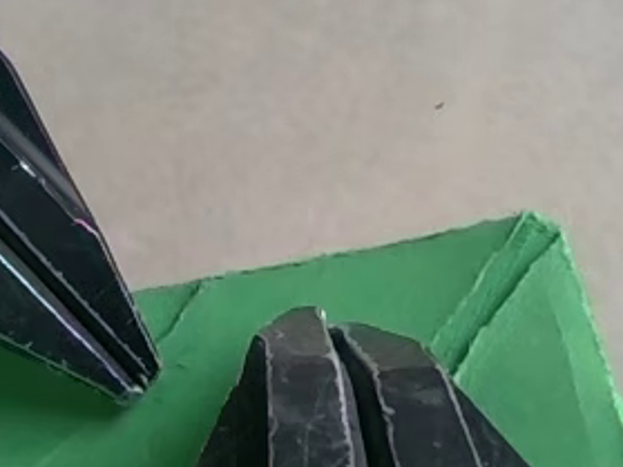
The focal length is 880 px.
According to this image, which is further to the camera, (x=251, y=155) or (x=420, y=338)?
(x=251, y=155)

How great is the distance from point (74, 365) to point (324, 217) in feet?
0.130

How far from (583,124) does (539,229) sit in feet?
0.063

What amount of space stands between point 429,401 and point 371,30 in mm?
80

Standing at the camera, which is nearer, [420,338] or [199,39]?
[420,338]

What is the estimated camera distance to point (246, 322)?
0.112 m

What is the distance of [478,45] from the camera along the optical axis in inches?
5.30

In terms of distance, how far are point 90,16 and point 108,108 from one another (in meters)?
0.023

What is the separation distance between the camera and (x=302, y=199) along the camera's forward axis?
0.405 ft

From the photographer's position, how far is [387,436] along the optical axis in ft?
0.232

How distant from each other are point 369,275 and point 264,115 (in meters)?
0.034

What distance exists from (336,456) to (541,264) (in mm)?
52

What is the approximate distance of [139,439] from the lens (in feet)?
0.343

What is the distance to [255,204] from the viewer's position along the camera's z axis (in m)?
0.124

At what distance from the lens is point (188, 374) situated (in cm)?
10.9

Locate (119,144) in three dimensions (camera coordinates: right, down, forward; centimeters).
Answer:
(-3.0, -1.4, 13.5)

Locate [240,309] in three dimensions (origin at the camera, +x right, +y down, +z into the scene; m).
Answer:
(-0.009, 0.010, 0.114)

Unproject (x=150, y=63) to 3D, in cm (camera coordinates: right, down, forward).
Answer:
(-2.7, -2.8, 14.3)

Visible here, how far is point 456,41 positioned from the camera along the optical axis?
0.136m

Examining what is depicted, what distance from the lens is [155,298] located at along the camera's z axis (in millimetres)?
117
